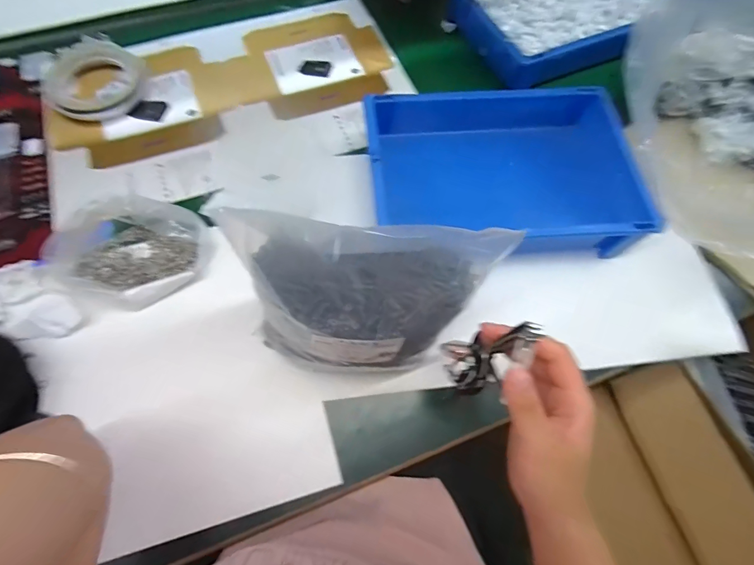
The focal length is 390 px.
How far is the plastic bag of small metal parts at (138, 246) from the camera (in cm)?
42.2
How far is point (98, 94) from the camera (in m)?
0.534
